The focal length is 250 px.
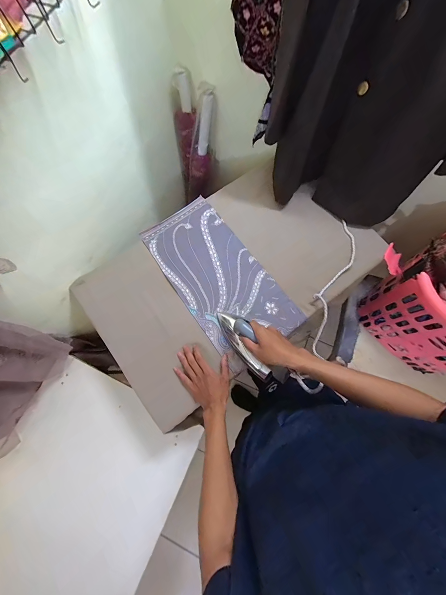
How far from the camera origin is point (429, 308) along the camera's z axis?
2.108 ft

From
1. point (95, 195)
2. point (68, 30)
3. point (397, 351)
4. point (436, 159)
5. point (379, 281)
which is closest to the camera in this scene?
point (68, 30)

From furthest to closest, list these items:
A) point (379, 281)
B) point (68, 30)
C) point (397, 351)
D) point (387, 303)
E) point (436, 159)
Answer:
point (379, 281)
point (397, 351)
point (387, 303)
point (436, 159)
point (68, 30)

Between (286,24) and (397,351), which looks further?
(397,351)

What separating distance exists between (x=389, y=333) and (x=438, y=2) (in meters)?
0.802

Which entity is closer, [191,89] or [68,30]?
[68,30]

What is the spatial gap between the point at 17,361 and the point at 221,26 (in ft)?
3.038

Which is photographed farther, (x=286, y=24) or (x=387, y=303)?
(x=387, y=303)

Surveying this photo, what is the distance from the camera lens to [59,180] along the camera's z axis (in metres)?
0.581

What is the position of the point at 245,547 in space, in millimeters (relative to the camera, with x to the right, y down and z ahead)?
(28, 316, 315)

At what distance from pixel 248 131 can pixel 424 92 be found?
43.9 centimetres

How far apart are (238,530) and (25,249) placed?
0.671m

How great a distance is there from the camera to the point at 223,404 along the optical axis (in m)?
0.548

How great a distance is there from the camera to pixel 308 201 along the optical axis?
0.751 m

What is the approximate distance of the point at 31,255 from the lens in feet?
1.899

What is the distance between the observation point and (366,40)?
1.434 ft

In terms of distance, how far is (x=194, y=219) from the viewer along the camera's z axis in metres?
0.739

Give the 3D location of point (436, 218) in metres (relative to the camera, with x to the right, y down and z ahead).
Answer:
(0.697, -0.256, 0.812)

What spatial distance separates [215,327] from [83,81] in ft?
1.993

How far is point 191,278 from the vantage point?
2.278 feet

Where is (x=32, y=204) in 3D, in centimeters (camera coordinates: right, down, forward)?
(-41.9, -20.4, 54.8)

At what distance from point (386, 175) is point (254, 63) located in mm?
403

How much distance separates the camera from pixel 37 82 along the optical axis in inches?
16.98
